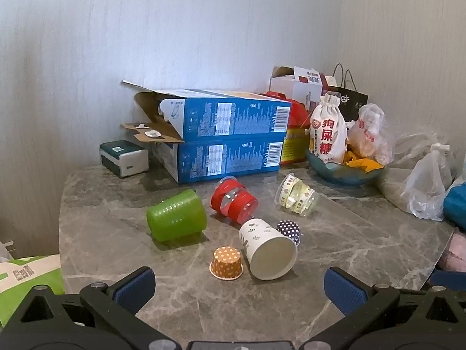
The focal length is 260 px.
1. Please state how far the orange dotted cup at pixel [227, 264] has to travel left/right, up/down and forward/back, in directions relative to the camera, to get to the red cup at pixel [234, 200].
0.008 m to the right, 0.089 m up, 0.114 m forward
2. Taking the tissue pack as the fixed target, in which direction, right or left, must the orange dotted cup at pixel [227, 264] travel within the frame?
left
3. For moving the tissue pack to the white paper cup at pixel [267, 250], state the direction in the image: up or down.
down
